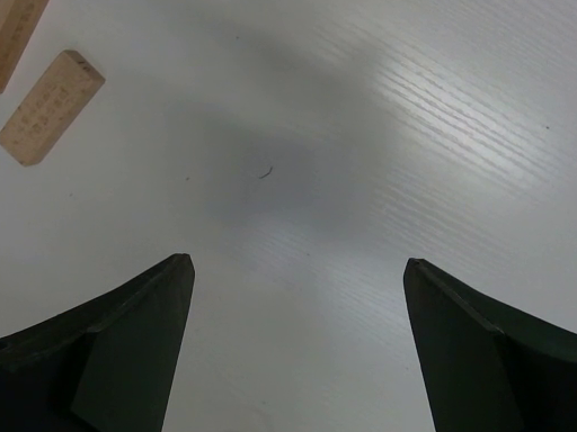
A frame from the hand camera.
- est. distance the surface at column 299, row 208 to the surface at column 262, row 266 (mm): 46
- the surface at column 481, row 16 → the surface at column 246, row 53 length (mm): 128
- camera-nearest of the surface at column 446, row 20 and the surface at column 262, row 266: surface at column 446, row 20
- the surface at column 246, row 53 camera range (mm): 250
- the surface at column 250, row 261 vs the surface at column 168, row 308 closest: surface at column 168, row 308
